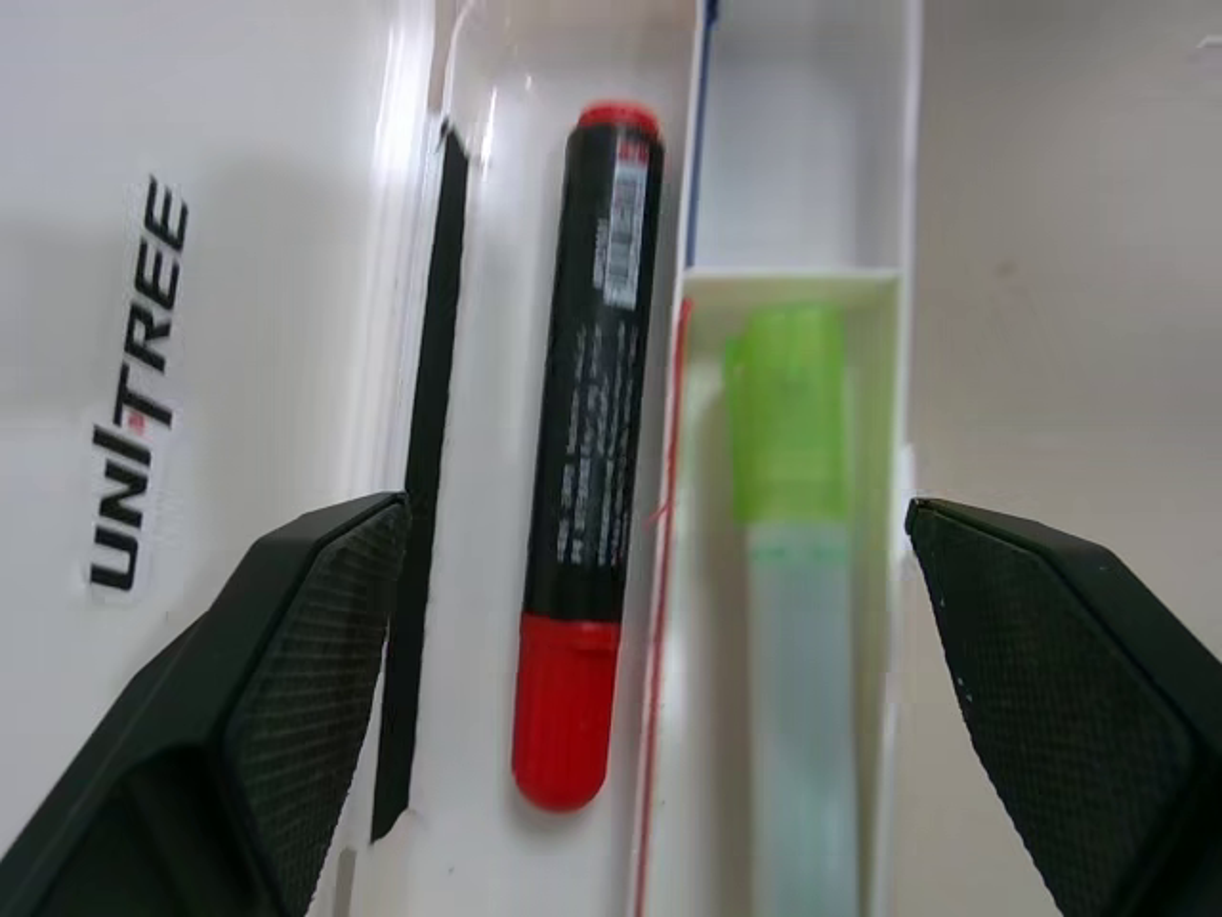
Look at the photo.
Estimate the red marker's real width, not how big it looks in the image. I need it in m. Number only.
0.018
Next: overall length of the red marker. I need it in m. Number only.
0.134
